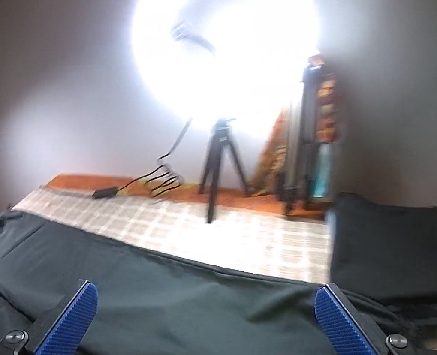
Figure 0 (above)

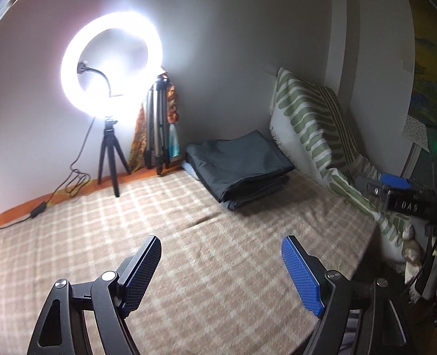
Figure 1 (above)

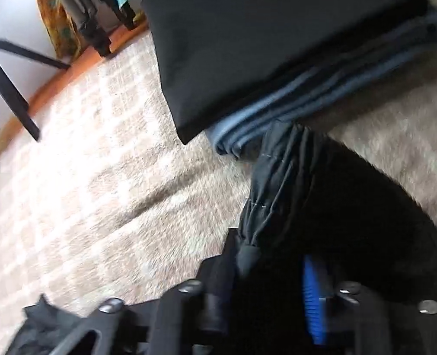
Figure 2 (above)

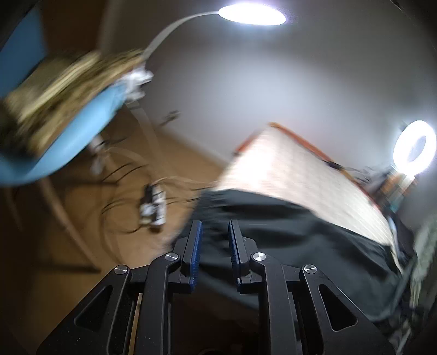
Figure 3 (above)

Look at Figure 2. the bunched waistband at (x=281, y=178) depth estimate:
9.8 centimeters
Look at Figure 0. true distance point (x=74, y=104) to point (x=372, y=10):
70.0 centimeters
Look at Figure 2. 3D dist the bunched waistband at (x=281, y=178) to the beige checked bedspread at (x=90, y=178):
23.1 centimeters
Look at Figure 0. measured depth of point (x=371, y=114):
44.8 centimeters
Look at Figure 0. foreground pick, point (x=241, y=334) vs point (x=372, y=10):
Point (x=241, y=334)
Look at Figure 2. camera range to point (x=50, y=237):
26.1 centimeters
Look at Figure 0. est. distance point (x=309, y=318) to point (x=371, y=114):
39.1 centimeters
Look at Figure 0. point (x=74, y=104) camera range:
59.2 centimeters
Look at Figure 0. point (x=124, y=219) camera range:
50.3 centimeters
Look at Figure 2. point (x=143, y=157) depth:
24.6 centimeters
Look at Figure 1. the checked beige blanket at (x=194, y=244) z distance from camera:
34.4 centimeters
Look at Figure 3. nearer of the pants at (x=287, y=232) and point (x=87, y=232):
The pants at (x=287, y=232)
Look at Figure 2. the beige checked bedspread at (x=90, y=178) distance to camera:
26.3 centimeters
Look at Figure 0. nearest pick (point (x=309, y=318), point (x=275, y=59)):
Point (x=309, y=318)
